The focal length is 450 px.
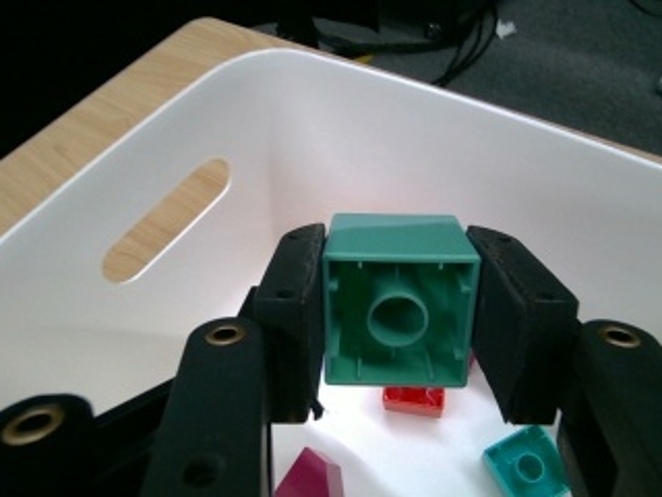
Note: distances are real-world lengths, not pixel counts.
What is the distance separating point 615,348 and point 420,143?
15.3cm

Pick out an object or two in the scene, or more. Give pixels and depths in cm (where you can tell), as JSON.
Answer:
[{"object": "white bin", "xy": [584, 195], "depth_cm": 16.6}, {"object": "green brick", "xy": [398, 301]}, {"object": "teal brick", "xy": [526, 462], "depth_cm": 21.0}]

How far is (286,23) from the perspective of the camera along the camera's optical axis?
51.98 inches

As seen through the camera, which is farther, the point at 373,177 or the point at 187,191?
the point at 187,191

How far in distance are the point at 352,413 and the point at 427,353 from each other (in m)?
0.169

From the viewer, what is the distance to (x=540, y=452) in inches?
8.26

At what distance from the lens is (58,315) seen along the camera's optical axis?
0.204m

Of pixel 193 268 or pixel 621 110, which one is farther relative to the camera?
pixel 621 110

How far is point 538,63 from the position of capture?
139.9cm

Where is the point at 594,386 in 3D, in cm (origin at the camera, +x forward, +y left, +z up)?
(6.2, -3.8, -2.0)

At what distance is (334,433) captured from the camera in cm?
25.2

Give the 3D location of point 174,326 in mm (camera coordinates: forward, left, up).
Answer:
(262, 88, -44)

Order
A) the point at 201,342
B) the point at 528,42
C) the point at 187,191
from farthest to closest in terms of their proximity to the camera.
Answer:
the point at 528,42, the point at 187,191, the point at 201,342

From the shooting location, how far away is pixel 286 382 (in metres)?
0.079

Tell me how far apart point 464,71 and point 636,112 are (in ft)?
1.708

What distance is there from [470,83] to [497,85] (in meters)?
0.083

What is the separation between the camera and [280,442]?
0.254 meters

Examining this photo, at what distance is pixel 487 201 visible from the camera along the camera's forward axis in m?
0.204
